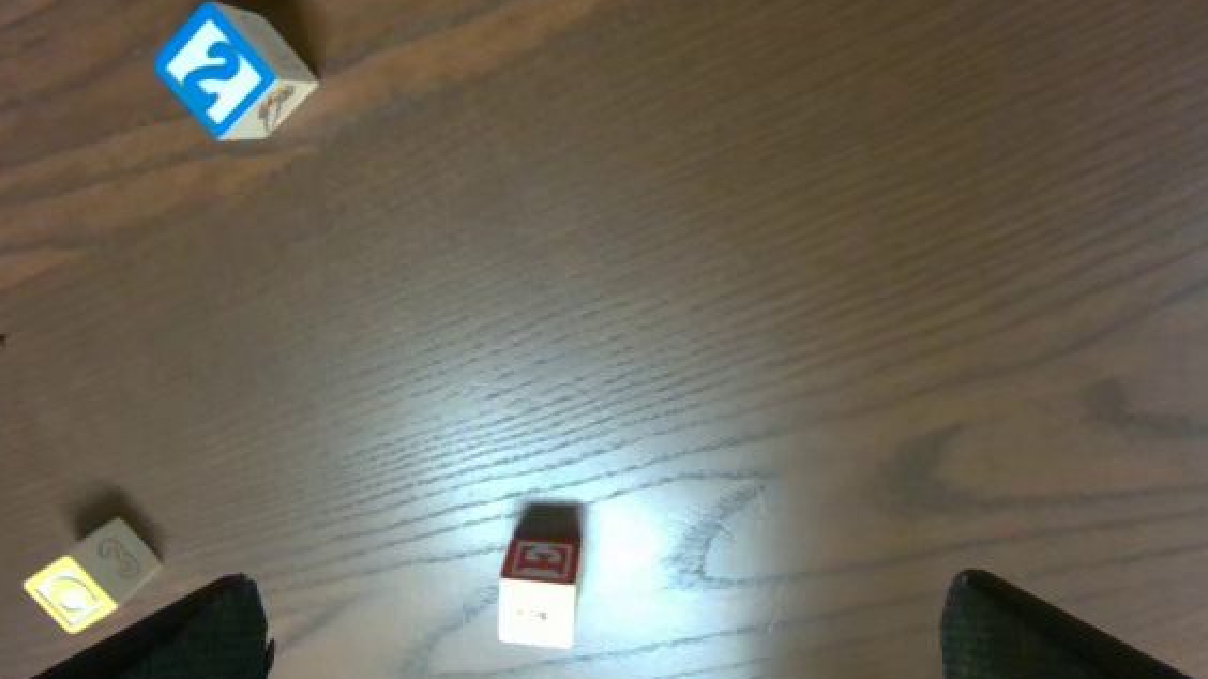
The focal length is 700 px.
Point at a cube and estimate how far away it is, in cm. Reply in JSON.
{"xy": [540, 575], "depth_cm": 27.1}
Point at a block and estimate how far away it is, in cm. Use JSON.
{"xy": [230, 67], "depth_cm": 21.1}
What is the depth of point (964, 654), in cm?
9.0
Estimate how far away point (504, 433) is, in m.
0.28
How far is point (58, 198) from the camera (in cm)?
26.0
